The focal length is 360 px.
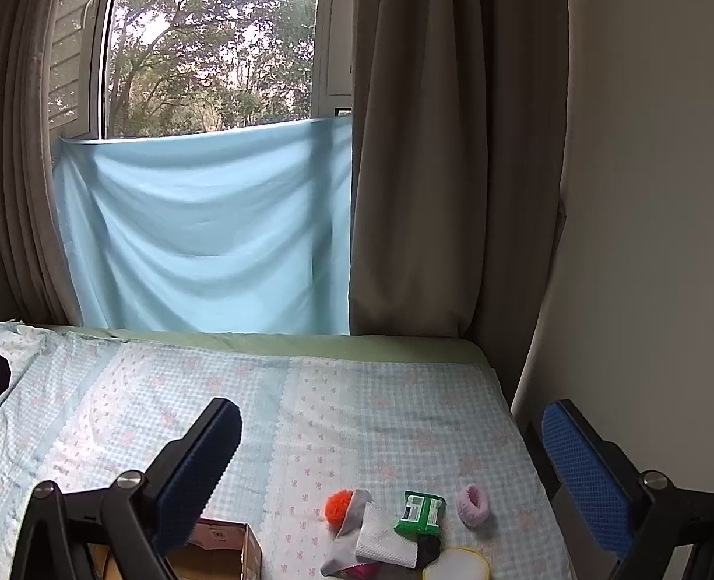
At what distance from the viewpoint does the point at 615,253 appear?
0.61 m

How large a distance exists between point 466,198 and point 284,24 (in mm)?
823

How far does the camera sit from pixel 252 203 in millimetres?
1126

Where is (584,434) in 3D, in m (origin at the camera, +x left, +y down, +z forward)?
(-0.063, 0.041, 0.080)

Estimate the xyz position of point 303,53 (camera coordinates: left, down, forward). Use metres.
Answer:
(0.187, -0.755, 0.961)

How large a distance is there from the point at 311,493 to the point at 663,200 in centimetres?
84.9

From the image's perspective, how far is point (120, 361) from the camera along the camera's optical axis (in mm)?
926

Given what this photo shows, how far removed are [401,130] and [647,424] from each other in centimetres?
84.7

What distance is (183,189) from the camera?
1102 mm

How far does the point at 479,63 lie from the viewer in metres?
0.72

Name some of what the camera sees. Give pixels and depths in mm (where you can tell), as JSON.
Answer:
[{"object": "grey-white cloth", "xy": [372, 537], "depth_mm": 464}, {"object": "bed", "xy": [364, 397], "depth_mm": 830}, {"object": "green packet", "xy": [421, 513], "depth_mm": 509}, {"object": "wall", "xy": [709, 193]}, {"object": "orange pom-pom", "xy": [340, 505], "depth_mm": 522}, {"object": "pink scrunchie", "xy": [474, 505], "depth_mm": 530}]

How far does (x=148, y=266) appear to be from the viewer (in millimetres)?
1219

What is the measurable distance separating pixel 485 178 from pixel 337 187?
467 mm

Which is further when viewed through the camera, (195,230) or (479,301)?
(195,230)

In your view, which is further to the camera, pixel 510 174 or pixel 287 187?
pixel 287 187

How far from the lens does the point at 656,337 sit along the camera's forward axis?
1.545 feet

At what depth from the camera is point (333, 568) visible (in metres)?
0.45

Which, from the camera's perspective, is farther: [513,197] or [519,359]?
[519,359]
